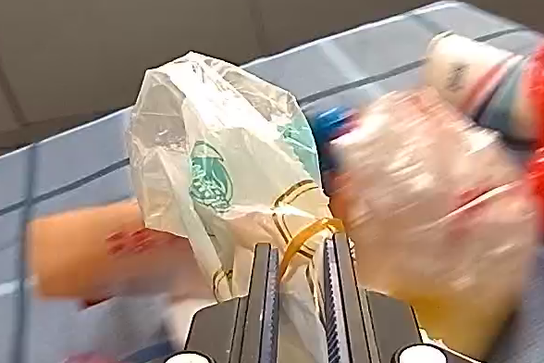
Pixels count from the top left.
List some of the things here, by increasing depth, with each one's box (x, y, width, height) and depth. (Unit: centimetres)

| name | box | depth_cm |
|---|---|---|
| clear plastic bag | [332, 88, 208, 270] | 21.6 |
| orange package | [27, 200, 184, 104] | 25.4 |
| white and blue canister | [423, 32, 115, 112] | 36.6 |

